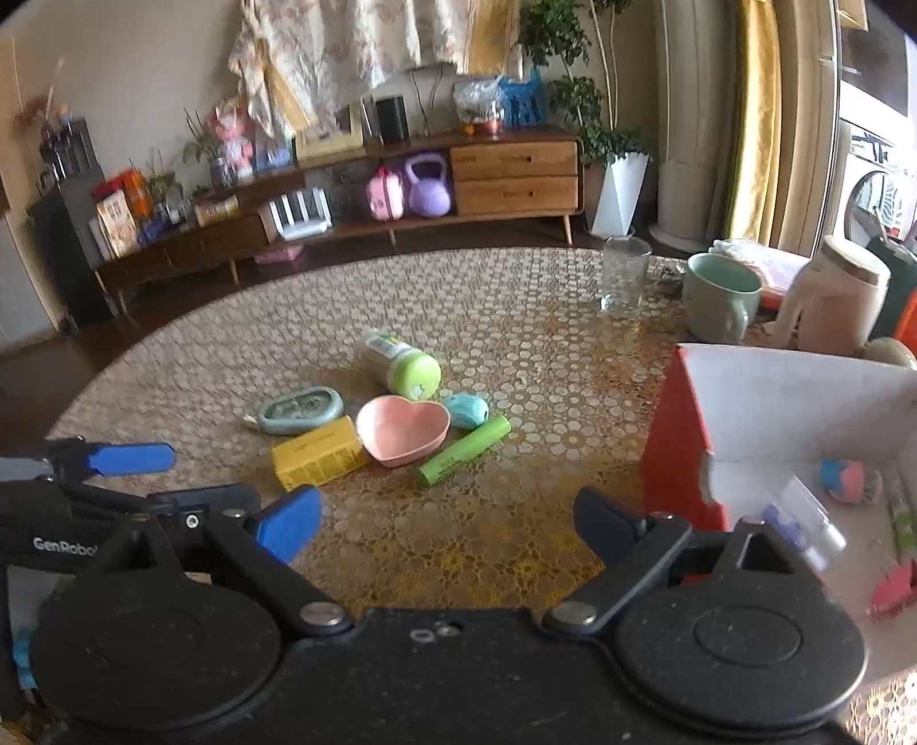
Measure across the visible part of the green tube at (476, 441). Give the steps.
Physical size ≈ 8.2 cm
Edge pixels: (421, 479), (509, 420)
Size in pixels = √((509 − 421)² + (479 − 420)²) = 106 px
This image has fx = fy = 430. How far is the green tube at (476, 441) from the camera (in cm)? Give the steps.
Distance = focal length × physical size ÷ size in pixels = 430 × 8.2 ÷ 106 = 33.3 cm
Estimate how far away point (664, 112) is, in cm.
130.9
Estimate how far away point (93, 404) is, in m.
0.451
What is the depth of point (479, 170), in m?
1.498
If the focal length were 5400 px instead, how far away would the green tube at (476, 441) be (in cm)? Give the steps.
Distance = focal length × physical size ÷ size in pixels = 5400 × 8.2 ÷ 106 = 417.7 cm
